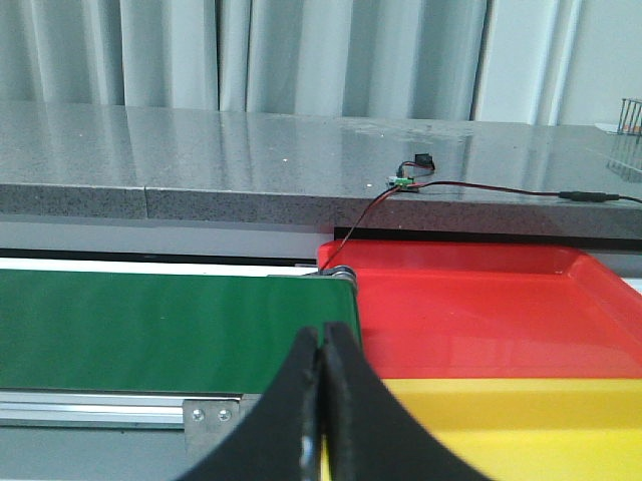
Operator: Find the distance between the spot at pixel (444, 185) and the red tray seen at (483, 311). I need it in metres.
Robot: approx 0.170m
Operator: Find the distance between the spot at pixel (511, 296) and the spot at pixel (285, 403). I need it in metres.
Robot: approx 0.526m
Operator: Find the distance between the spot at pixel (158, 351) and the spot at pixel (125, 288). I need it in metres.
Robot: approx 0.096m
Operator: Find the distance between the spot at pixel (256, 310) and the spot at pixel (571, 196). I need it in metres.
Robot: approx 0.410m
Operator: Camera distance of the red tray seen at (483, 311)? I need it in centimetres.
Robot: It's 52.2cm away.
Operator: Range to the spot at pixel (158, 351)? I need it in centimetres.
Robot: About 32.8cm from the camera.
